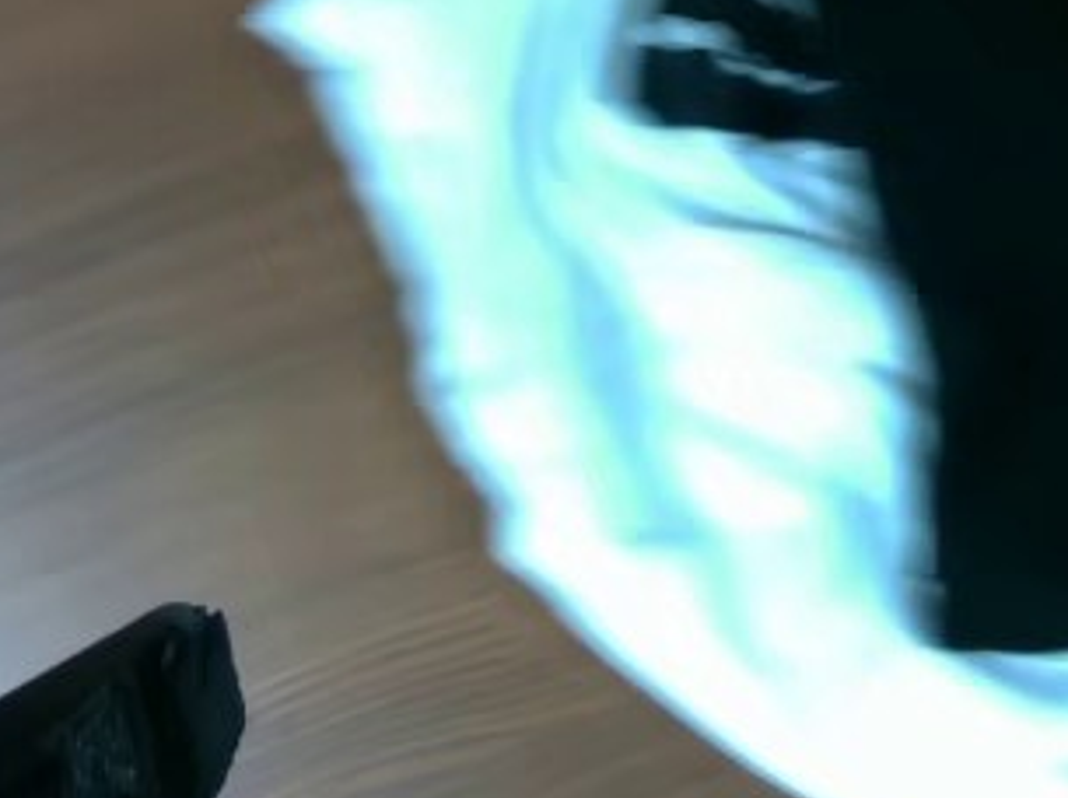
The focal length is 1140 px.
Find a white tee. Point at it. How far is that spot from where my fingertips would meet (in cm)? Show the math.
Where the fingertips would meet: pixel (680, 665), depth: about 9.5 cm
White tee: pixel (621, 355), depth: about 27.4 cm
Ahead = object depth - fingertip depth = 27.4 - 9.5 = 17.9 cm
Right of the fingertips: about -1.4 cm
Down from the fingertips: about -0.9 cm
Straight-line distance = sqrt(ahead^2 + right^2 + down^2) = sqrt(17.9^2 + (-1.4)^2 + (-0.9)^2) = 18.0 cm
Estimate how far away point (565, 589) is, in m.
0.27
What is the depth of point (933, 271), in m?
0.28
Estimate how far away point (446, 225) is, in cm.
27.9
